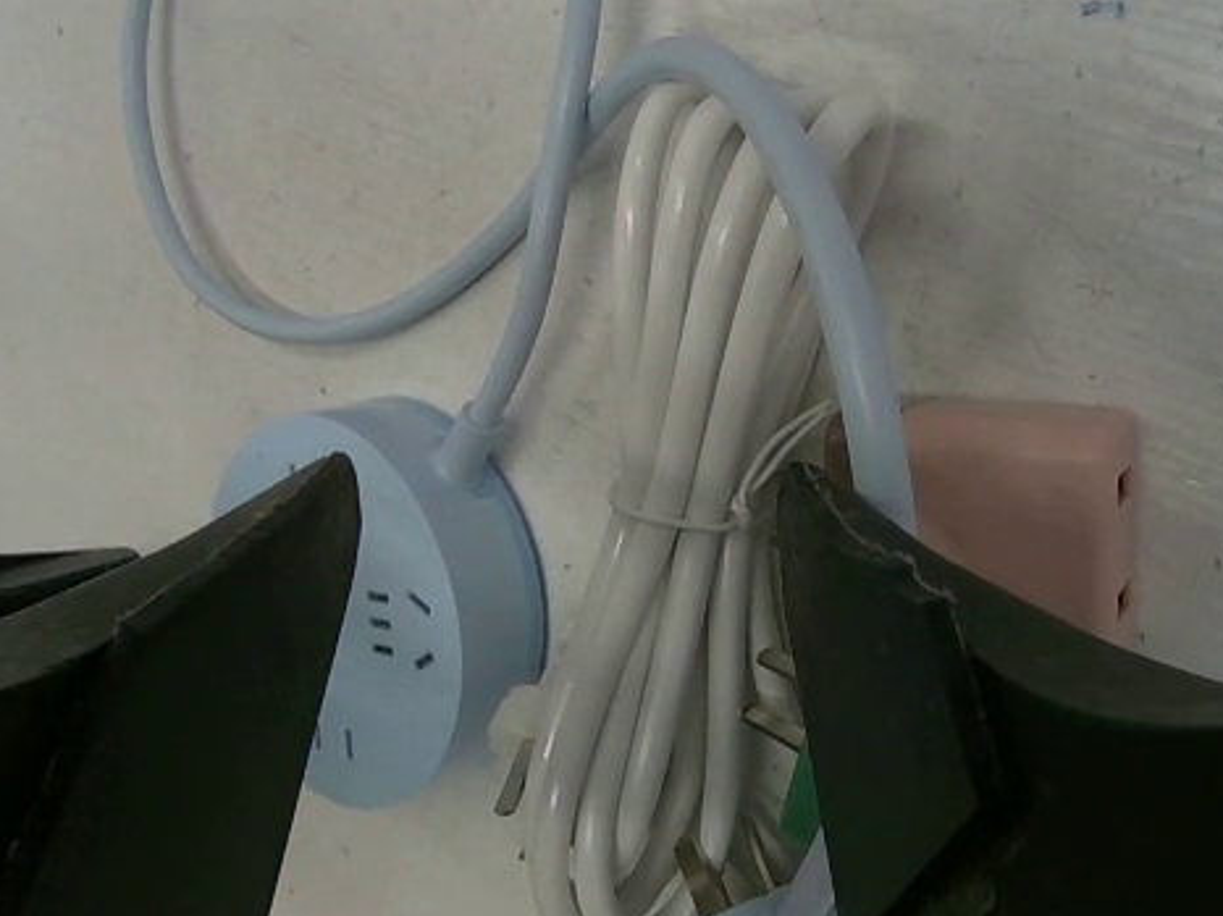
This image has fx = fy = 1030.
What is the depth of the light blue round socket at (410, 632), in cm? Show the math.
Real span ≈ 8.5 cm
Opposite edges: (336, 409), (451, 756)
Span in the image = √((451 - 336)² + (756 - 409)²) = 366 px
Depth = focal length × real span / span in the image = 1030 × 8.5 / 366 = 23.9 cm
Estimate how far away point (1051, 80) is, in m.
0.170
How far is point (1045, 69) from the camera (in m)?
0.170
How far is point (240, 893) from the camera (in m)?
0.105
